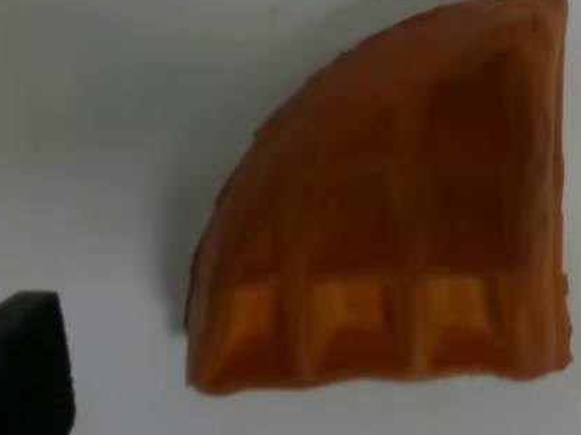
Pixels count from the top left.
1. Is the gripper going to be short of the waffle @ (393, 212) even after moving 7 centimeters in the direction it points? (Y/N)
N.
